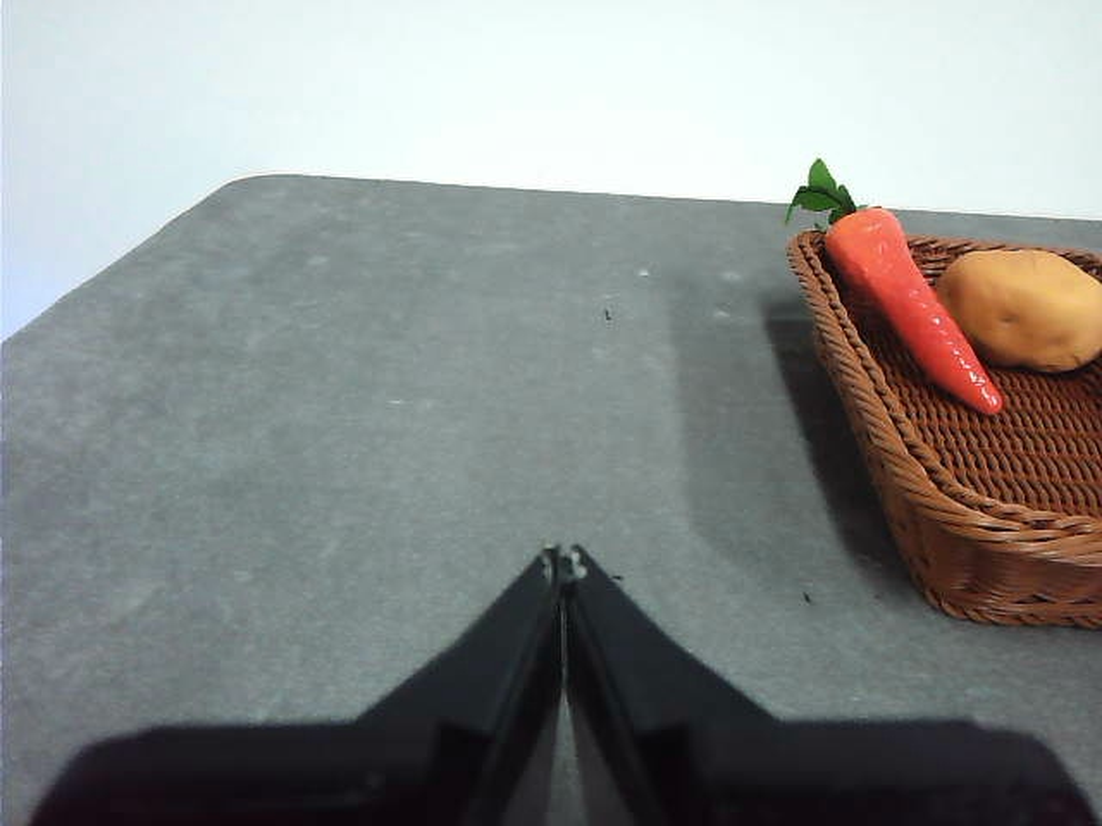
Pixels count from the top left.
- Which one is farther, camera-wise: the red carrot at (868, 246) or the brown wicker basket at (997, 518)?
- Looking at the red carrot at (868, 246) and the brown wicker basket at (997, 518), the one further back is the red carrot.
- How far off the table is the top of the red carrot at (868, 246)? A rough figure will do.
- The top of the red carrot at (868, 246) is 86 millimeters above the table.
